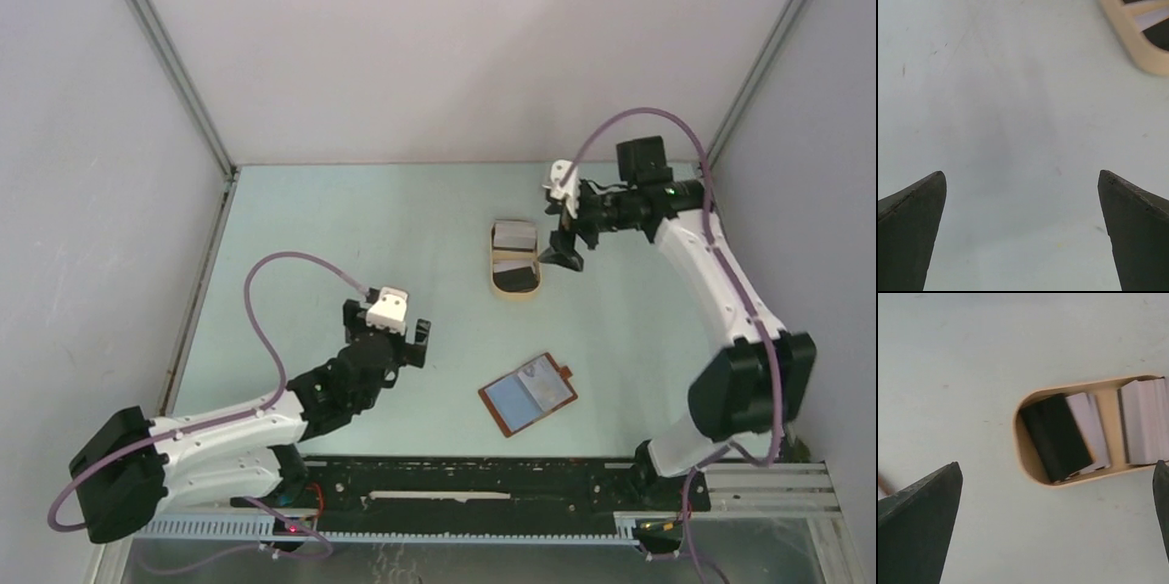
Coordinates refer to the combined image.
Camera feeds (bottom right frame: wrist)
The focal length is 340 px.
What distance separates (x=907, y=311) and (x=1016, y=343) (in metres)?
0.121

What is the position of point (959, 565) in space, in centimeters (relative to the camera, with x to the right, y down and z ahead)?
(-6.5, 13.1, 36.3)

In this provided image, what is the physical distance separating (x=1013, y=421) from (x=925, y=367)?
4.37 inches

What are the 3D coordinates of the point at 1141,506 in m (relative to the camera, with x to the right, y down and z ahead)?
(0.139, 0.079, 0.388)

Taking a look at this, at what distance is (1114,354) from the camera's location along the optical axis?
0.400 metres

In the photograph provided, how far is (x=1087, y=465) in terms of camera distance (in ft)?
1.203

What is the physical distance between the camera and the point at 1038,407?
364 millimetres

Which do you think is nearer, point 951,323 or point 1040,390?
point 1040,390

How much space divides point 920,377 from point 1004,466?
0.429ft

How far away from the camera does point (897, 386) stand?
37.2 centimetres

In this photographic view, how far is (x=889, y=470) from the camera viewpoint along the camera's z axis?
364mm

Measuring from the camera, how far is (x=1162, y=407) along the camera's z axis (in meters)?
0.338

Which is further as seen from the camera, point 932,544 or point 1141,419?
point 1141,419

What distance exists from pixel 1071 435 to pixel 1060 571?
149 millimetres

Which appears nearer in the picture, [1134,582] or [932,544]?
[932,544]

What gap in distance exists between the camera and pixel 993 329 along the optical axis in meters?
0.387

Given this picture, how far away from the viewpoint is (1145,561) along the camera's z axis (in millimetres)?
382
